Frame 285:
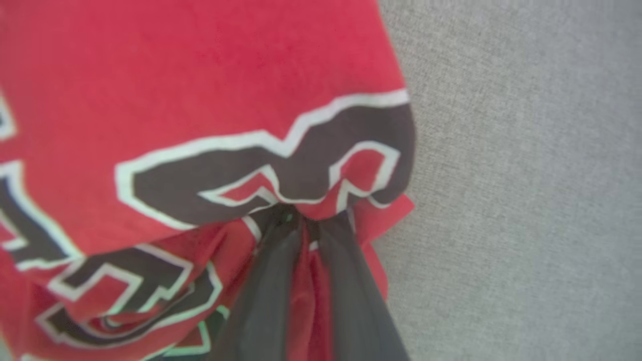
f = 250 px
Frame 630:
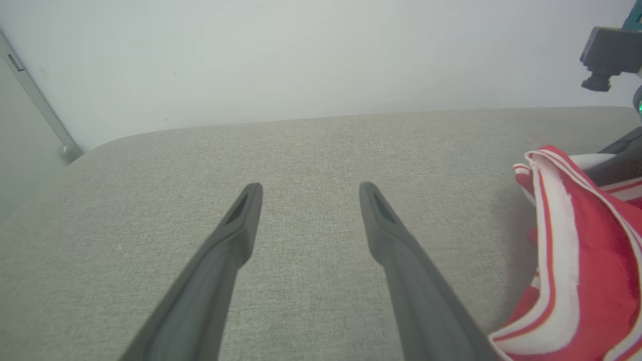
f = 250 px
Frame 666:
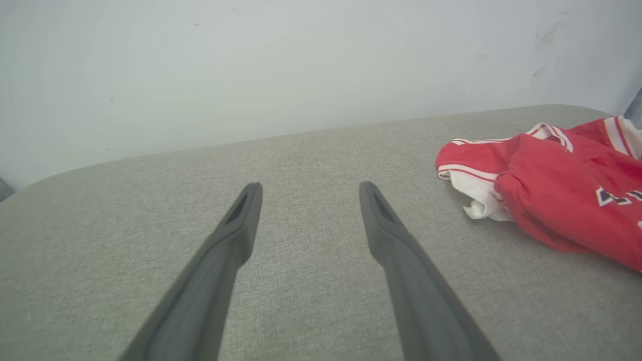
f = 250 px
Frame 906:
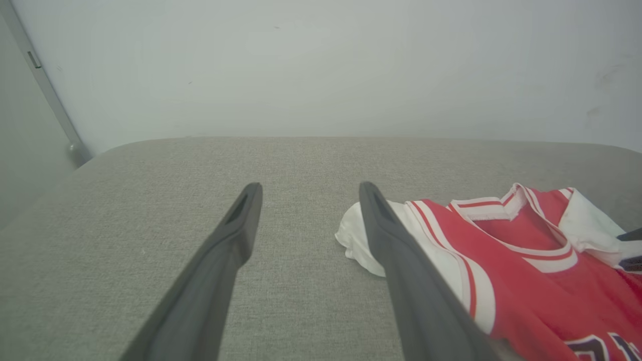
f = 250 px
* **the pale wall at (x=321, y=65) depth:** 55 centimetres
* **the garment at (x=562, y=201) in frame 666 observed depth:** 17 centimetres
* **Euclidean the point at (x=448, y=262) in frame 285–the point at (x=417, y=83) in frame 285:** 9 centimetres
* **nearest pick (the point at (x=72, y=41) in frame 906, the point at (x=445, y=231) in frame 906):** the point at (x=445, y=231) in frame 906
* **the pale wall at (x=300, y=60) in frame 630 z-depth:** 53 centimetres
